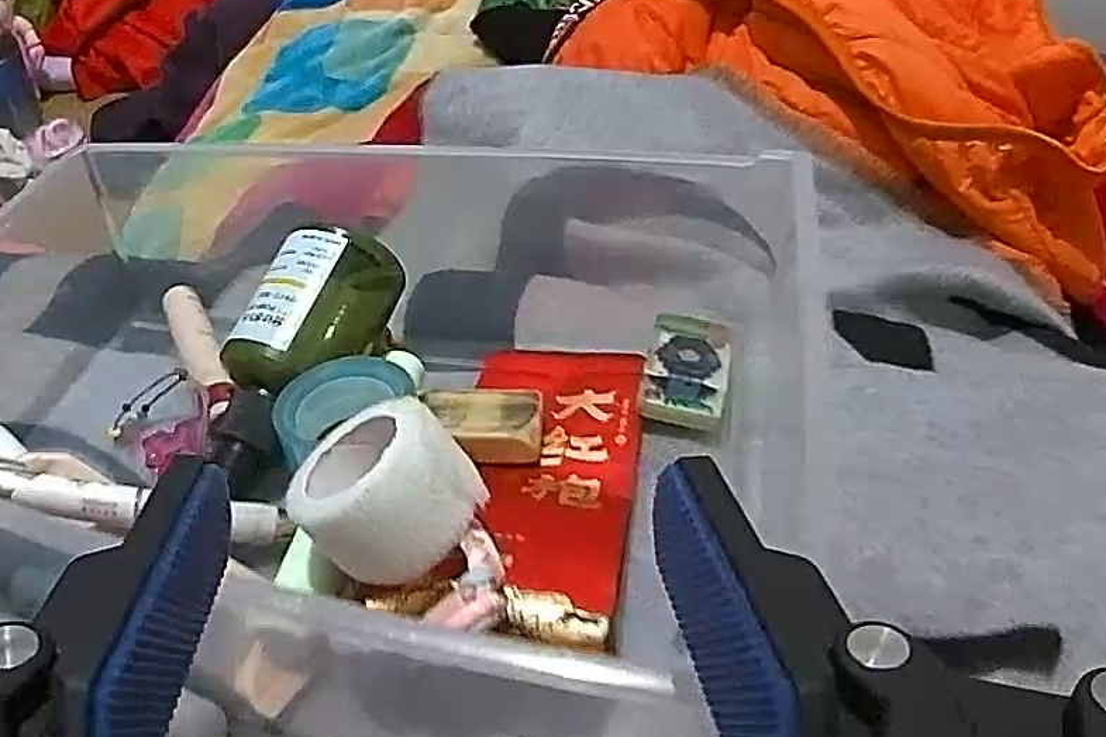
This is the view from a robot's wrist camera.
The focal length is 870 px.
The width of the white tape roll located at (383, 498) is 0.04 m.
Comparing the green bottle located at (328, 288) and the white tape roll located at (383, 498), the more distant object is the green bottle.
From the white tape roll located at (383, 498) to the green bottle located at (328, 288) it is 0.09 m.
